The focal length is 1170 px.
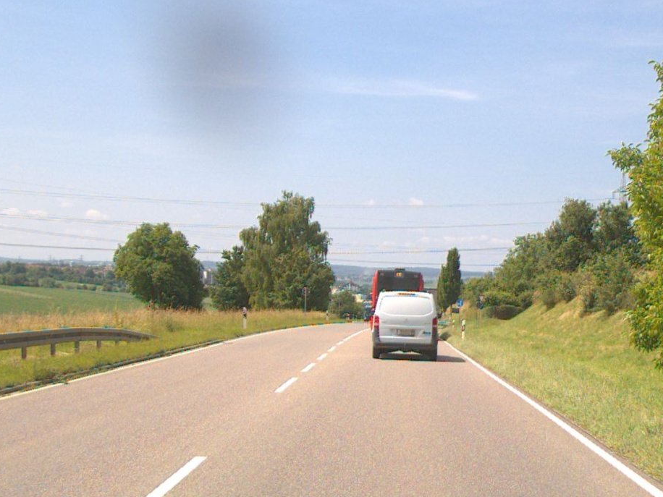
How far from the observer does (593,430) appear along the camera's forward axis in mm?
13868

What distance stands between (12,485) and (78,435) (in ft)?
11.4

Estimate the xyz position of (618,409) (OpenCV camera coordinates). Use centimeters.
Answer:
(381, 204, 1523)

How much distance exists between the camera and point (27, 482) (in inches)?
389

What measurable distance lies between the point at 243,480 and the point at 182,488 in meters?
0.63

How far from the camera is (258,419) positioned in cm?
1516

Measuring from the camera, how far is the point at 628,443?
1228 cm

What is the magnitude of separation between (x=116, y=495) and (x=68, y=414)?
22.2ft

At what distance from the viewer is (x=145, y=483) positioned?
32.2ft

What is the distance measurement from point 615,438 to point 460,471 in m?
2.91

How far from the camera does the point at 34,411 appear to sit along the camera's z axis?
16.2 meters

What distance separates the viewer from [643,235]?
20.6 meters

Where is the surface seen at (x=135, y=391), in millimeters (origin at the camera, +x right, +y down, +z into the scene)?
(-3203, 2246, 19491)

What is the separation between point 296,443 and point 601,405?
506cm

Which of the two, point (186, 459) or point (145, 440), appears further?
point (145, 440)

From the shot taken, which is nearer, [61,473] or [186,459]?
[61,473]

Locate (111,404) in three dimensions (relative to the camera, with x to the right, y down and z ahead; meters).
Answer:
(-3.14, 2.15, 17.05)

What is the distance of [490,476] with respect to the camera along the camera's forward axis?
1033 centimetres

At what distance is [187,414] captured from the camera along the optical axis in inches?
623

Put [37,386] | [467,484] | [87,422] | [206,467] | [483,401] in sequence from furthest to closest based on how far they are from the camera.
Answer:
1. [37,386]
2. [483,401]
3. [87,422]
4. [206,467]
5. [467,484]

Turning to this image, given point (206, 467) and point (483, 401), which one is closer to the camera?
point (206, 467)

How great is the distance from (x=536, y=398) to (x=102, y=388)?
289 inches

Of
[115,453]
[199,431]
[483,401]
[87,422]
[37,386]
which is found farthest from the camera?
[37,386]
